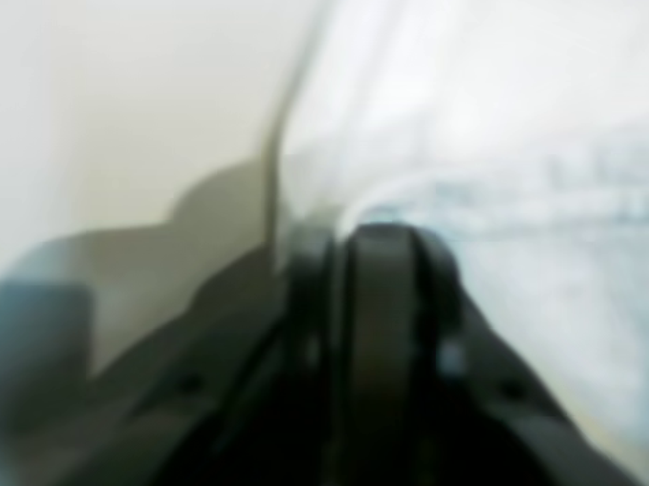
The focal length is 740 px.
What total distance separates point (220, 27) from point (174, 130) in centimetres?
1.9

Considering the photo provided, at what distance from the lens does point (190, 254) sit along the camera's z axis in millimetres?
129

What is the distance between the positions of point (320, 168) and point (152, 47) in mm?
34

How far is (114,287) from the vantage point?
122 millimetres

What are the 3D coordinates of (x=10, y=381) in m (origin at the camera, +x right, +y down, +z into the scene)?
(-0.048, 0.021, 0.115)

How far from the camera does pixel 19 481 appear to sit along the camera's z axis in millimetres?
117

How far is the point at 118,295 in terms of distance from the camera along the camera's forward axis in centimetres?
12.3

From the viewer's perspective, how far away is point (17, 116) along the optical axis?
0.362ft

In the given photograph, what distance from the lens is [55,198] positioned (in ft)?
0.377

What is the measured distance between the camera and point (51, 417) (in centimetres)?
11.9

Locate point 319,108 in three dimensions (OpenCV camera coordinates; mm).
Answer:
(-1, -24, 134)

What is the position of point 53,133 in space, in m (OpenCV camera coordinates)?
(-0.040, -0.016, 0.113)

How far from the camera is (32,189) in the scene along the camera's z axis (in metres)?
0.113

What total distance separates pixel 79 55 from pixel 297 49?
0.038 m

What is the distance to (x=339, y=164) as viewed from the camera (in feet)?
0.438
